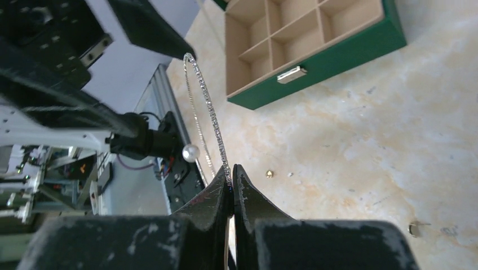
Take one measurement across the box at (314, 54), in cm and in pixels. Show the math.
True size ~ 22.7 cm
Edges: (226, 54), (384, 54)
Apparent size = 384 - 226 = 158 px
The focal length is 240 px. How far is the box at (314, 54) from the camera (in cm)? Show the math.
Distance from the camera = focal length * true size / apparent size = 240 * 22.7 / 158 = 34.5 cm
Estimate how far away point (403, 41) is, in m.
0.25
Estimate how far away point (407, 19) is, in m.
0.26
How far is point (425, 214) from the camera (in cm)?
22.2
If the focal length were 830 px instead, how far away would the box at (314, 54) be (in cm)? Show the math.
Distance from the camera = focal length * true size / apparent size = 830 * 22.7 / 158 = 119.2 cm
